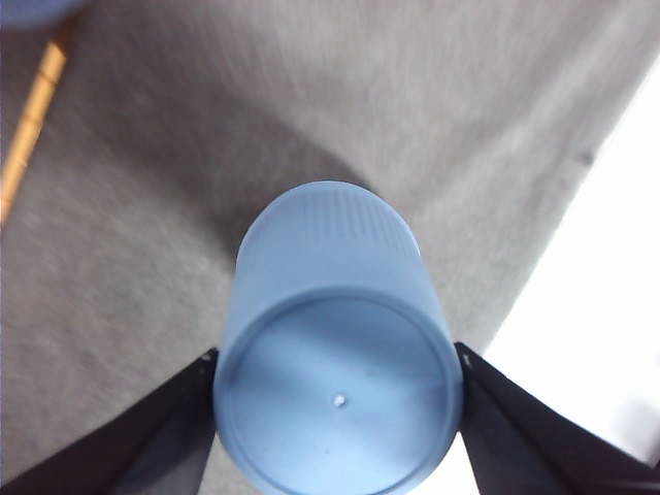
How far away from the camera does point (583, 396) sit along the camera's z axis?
0.271 metres

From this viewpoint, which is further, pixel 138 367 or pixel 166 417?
pixel 138 367

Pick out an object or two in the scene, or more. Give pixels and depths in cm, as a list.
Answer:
- outer cup (336, 402): 10.5 cm

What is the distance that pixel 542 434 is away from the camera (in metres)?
0.080

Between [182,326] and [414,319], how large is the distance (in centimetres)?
18.2

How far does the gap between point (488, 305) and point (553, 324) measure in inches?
1.53

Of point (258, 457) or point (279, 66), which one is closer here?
point (258, 457)

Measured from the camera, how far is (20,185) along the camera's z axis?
23.2cm

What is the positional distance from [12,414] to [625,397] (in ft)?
1.128

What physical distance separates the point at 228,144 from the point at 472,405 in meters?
0.178

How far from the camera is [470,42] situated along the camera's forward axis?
9.08 inches

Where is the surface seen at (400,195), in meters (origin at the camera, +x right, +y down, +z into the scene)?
(0.033, -0.027, 0.243)

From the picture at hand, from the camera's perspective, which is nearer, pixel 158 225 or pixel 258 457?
pixel 258 457

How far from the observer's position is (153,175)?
0.235 meters

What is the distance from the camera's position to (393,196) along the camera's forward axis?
0.243 metres

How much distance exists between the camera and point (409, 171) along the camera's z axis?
0.791 ft

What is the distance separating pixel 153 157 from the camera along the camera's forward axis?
233 mm

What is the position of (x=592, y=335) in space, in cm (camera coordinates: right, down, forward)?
(14.3, 4.9, 26.4)
